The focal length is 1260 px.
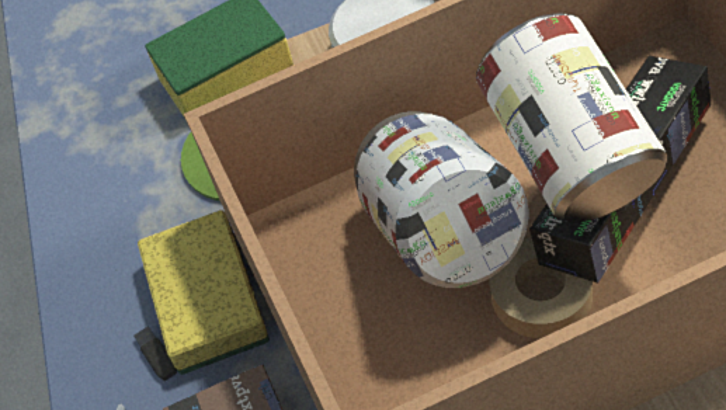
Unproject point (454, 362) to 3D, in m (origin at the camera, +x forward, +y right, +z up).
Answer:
(0.808, 0.058, -0.100)

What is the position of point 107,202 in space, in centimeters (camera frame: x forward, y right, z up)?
(93.1, -19.0, 0.1)

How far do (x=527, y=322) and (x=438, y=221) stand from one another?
97 mm

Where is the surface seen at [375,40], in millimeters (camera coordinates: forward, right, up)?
(821, 8, 108)

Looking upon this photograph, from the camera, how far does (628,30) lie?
92.6cm

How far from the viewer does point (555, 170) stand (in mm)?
733

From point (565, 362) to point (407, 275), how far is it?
0.181 meters

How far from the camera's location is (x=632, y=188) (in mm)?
759

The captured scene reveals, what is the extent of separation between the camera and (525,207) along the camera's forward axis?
30.18 inches

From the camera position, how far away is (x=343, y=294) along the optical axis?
0.850 m

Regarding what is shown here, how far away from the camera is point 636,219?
81.8cm

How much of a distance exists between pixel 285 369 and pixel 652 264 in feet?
0.813

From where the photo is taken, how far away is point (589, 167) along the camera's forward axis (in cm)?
72.0

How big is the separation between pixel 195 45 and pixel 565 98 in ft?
1.091

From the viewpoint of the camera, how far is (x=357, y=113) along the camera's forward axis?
867mm

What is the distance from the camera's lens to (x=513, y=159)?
0.892 metres
